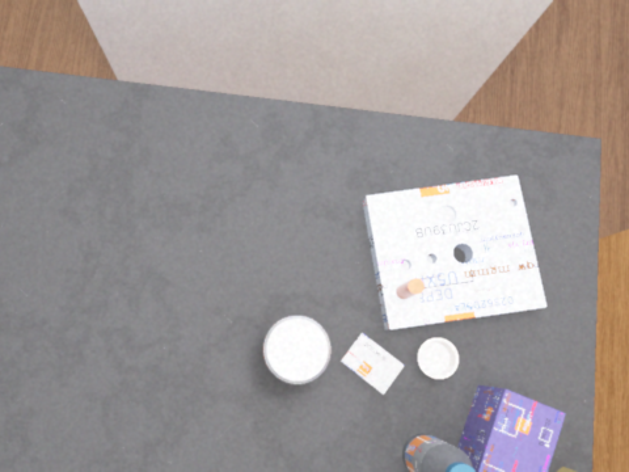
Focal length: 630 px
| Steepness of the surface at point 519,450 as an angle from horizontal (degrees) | 0° |
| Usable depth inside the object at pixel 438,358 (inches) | 0.7 inches |
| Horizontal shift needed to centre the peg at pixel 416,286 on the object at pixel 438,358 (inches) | 3.6 inches |
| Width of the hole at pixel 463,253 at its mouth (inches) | 1.0 inches |
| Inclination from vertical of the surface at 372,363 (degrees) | 90° |
